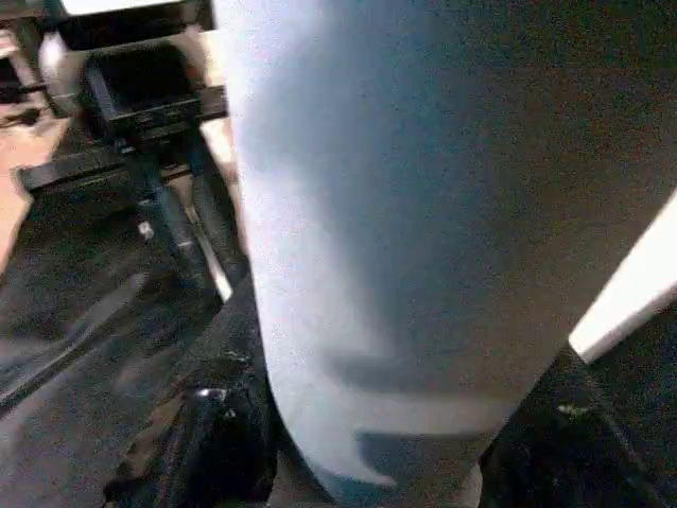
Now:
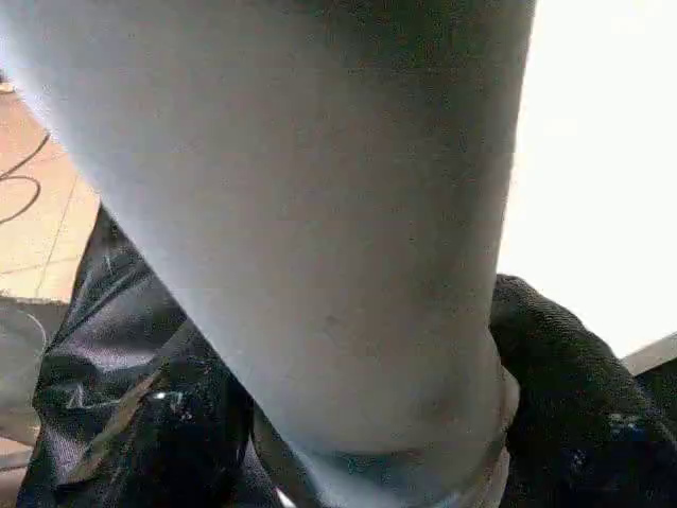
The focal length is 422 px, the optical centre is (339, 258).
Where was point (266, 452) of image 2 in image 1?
on the gripper
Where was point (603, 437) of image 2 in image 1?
on the gripper
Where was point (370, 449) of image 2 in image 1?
out of view
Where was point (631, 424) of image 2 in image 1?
on the gripper
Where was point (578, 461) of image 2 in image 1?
on the gripper
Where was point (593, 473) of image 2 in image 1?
on the gripper
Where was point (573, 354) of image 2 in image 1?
on the gripper
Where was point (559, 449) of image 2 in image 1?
on the gripper
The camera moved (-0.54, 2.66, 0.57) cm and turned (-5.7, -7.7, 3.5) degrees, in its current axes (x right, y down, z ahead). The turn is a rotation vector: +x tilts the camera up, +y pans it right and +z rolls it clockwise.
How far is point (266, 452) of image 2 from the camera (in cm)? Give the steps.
Match in image 1: it moves with the camera, so can't triangulate
Depth by eye ≈ 8.0 cm
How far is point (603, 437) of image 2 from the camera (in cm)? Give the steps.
Match in image 1: it moves with the camera, so can't triangulate
Depth by eye ≈ 5.9 cm
